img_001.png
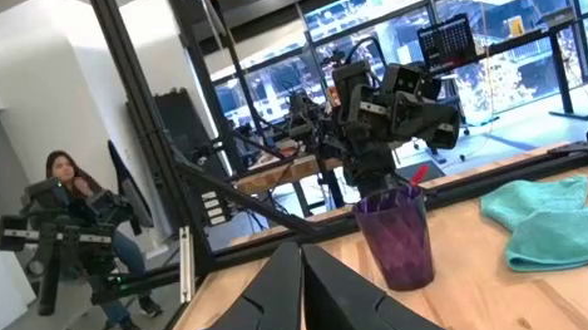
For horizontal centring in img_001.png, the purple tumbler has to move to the left.
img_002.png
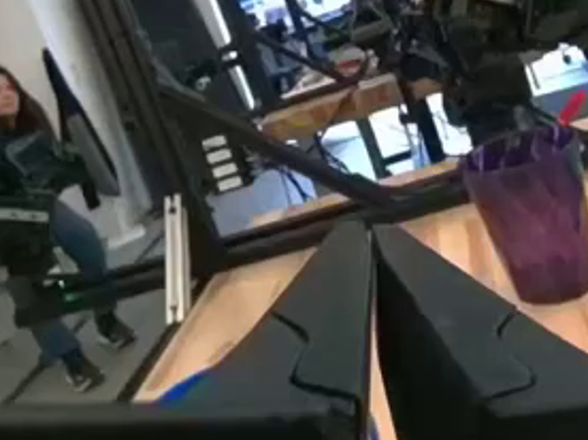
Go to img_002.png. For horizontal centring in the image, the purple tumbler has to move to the left.
